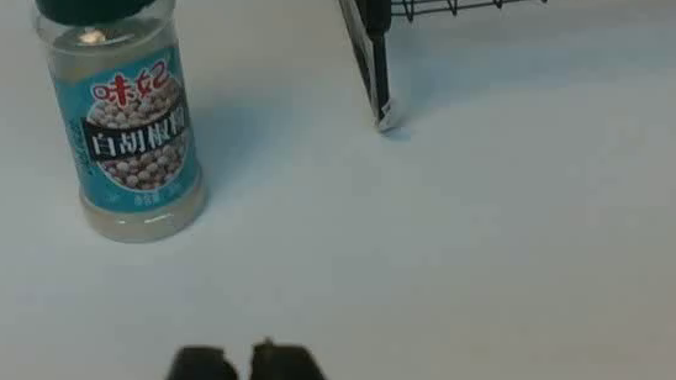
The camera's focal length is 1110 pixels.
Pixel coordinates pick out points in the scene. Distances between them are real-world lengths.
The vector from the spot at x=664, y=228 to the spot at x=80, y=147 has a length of 16.4 cm.
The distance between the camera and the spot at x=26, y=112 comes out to 36.9 cm.
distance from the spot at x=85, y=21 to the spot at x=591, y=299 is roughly 15.1 cm
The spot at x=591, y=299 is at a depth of 30.4 cm.
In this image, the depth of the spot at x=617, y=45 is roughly 38.4 cm.
